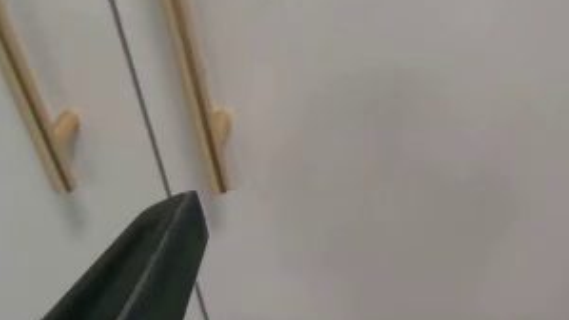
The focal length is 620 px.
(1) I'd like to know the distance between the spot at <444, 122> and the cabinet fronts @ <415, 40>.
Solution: 4.4 centimetres
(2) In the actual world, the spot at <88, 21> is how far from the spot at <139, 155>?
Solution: 7.0 centimetres
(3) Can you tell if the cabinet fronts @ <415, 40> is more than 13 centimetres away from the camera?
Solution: yes
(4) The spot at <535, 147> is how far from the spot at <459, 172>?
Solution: 4.1 centimetres
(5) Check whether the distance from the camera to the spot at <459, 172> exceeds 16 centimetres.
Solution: yes
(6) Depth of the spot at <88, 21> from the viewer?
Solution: 30.2 centimetres
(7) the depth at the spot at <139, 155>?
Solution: 33.9 centimetres
